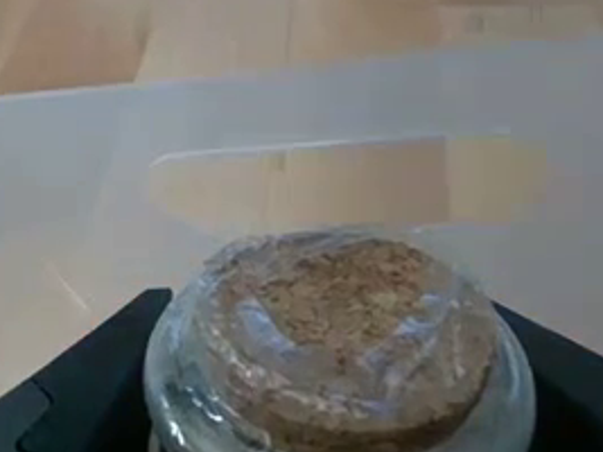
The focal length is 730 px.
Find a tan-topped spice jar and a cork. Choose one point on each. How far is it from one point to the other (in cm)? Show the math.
Tan-topped spice jar: at (339, 378), depth ~ 7.0 cm
Cork: at (348, 331), depth ~ 7.4 cm
Offset in the image plane ~ 0.4 cm
Depth offset = 7.4 - 7.0 = 0.4 cm
Straight-line distance = sqrt(offset in the image plane**2 + depth offset**2) = sqrt(0.4**2 + 0.4**2) = 0.6 cm
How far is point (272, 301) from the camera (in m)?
0.078
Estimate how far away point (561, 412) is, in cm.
7.3
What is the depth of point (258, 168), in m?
0.187
